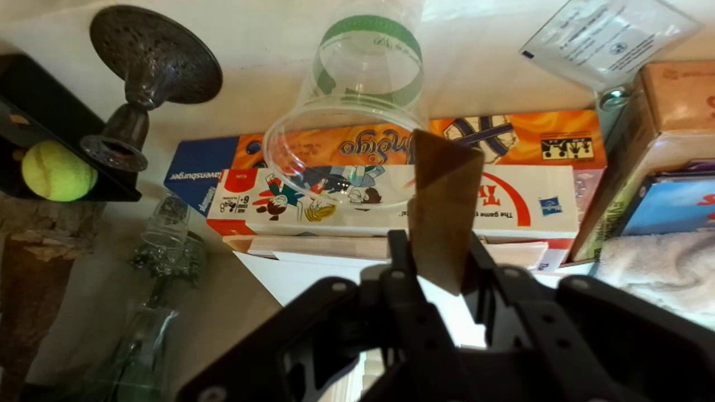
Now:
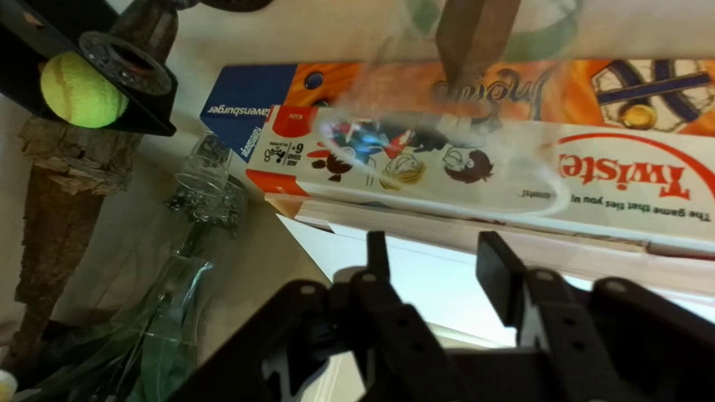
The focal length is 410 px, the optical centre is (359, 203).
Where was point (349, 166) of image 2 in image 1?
[284, 208]
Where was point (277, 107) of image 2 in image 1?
[227, 170]
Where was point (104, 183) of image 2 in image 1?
[74, 248]
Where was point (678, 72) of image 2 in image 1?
[494, 124]
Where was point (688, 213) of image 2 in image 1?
[500, 214]
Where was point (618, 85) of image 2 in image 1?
[459, 135]
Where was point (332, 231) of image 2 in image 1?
[276, 258]
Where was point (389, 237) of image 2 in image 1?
[320, 256]
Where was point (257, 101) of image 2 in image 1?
[210, 167]
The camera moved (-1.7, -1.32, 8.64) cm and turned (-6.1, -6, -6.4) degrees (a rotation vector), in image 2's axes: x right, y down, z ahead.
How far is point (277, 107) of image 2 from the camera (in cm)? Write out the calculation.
Match in image 1: (227, 170)
Lens distortion: small
Without the rotation = (227, 170) rotated by (6.1, 6, 6.4) degrees = (278, 115)
Parallax in y = 115 - 107 = 8 px, too small to triangulate
Estimated depth ≈ 25.3 cm
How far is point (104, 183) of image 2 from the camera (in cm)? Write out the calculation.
Match in image 1: (74, 248)
Lens distortion: small
Without the rotation = (74, 248) rotated by (6.1, 6, 6.4) degrees = (133, 175)
Parallax in x = 133 - 104 = 29 px
Pixels from centre = 133 - 359 = -226 px
Depth = (focal length · move right - pixels from centre · move ahead) / parallax = (410 · (-1.7) - (-226) · 8.64) / 29 = (-697 - (-1952.64)) / 29 = 1255.64 / 29 = 43.3 cm
